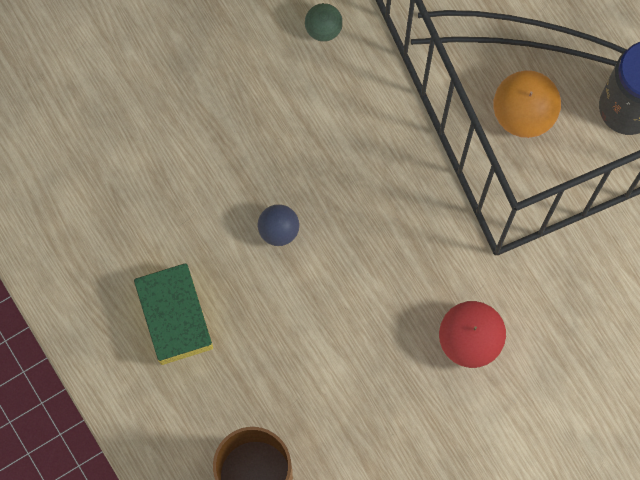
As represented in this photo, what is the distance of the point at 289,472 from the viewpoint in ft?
6.298

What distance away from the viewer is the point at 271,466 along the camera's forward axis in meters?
2.024

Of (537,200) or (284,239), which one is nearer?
(537,200)

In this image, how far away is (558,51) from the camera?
2.115 m

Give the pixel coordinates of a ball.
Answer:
[278,225]

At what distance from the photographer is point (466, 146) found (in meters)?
1.974

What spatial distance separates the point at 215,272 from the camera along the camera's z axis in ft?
6.789

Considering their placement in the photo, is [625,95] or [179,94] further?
[179,94]

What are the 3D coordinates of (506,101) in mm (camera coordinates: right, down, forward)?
(189, -141, 2049)

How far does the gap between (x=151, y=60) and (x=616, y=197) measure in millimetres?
504

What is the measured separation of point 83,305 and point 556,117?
52.0 centimetres

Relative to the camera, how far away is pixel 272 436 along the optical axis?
1933 millimetres

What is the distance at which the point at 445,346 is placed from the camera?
2.010 metres

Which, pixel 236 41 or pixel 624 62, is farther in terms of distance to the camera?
pixel 236 41

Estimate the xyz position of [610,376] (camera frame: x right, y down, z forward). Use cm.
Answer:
(29.4, 13.8, 204.7)

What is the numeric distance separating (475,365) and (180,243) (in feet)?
1.077

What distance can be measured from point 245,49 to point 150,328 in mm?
318

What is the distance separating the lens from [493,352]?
2.003 meters
